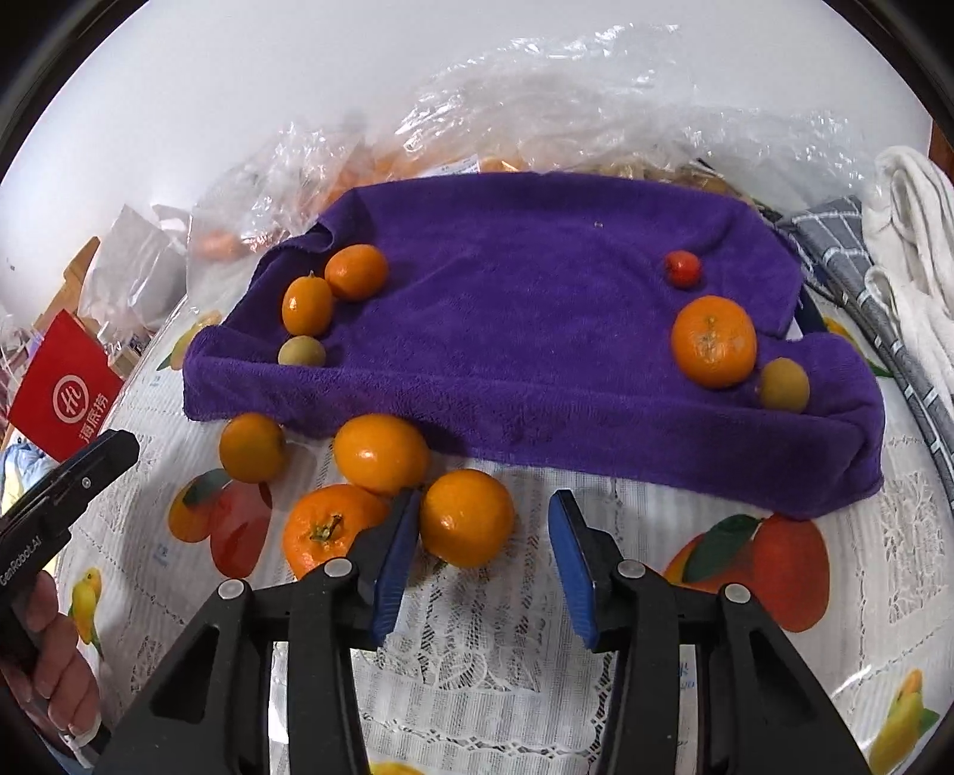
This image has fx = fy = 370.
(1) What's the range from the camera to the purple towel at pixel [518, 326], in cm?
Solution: Roughly 18.1 cm.
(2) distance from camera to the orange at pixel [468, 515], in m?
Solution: Somewhere near 0.101 m.
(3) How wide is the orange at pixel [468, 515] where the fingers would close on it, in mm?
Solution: Probably around 28 mm.
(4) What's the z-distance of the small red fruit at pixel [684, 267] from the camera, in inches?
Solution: Depth: 6.8 in.
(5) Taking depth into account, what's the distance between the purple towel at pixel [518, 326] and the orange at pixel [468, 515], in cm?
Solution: About 10.9 cm.
